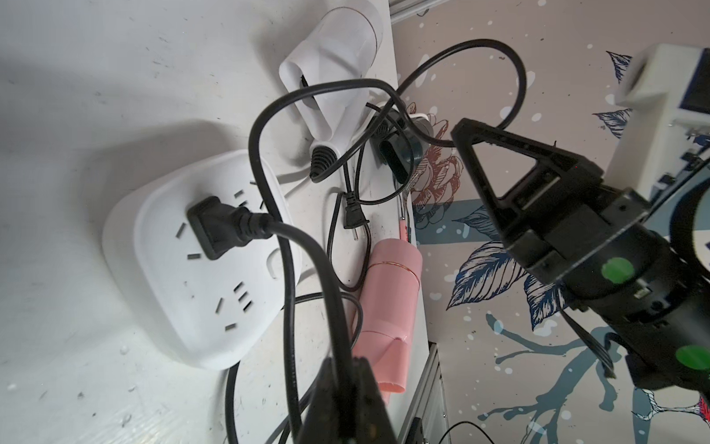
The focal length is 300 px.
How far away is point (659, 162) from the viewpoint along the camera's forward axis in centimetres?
16.8

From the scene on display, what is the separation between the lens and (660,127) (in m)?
0.168

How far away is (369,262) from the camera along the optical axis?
37.9cm

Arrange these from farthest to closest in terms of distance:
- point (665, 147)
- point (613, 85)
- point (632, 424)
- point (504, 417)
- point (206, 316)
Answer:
point (504, 417), point (632, 424), point (613, 85), point (665, 147), point (206, 316)

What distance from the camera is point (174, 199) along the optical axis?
0.435ft

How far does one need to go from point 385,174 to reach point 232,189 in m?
0.351

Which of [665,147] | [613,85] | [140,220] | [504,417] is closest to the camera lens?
[140,220]

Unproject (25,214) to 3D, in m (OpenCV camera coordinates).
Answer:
(-0.126, -0.003, 0.108)

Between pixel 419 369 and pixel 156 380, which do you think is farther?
pixel 419 369

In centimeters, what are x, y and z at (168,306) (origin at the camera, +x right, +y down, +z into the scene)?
(-8.2, 3.4, 12.9)

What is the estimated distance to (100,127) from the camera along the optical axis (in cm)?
13.1

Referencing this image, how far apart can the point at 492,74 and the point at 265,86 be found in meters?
0.521

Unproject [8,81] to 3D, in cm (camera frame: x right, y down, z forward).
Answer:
(-13.2, -5.0, 10.4)

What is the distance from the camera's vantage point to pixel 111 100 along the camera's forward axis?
0.135 metres

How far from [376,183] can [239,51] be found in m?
0.273

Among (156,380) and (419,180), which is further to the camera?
(419,180)

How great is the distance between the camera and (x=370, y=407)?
0.075 meters

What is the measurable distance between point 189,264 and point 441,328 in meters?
0.664

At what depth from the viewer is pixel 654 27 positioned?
47.4 centimetres

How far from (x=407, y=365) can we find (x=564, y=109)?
0.512 meters

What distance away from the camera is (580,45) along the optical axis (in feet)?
1.700

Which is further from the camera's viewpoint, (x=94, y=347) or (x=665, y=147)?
(x=665, y=147)

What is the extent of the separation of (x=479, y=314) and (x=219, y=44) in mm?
658
